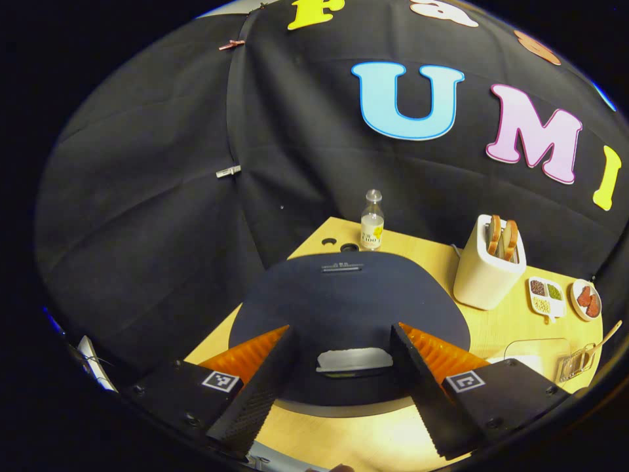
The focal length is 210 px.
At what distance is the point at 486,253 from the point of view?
0.993ft

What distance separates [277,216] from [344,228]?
0.326 metres

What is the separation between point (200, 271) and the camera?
2.561ft

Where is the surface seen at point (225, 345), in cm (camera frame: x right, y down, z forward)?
(-20.3, 26.2, 36.5)

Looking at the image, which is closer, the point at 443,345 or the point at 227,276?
the point at 443,345

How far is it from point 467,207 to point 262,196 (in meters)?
0.763

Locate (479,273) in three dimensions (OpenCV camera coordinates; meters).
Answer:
(0.327, 0.085, 0.318)

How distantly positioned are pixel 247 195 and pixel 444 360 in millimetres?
884

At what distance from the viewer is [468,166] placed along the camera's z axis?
1.462 feet

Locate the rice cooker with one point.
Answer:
(348,301)

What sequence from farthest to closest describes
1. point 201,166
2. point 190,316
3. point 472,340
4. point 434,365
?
point 190,316
point 201,166
point 472,340
point 434,365

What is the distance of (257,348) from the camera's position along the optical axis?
117 millimetres

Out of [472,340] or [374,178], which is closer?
[472,340]

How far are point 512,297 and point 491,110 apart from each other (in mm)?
594

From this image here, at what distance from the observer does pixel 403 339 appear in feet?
0.377

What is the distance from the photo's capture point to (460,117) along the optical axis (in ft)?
1.237

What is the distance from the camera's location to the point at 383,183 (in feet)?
2.013

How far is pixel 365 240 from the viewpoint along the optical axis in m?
0.583
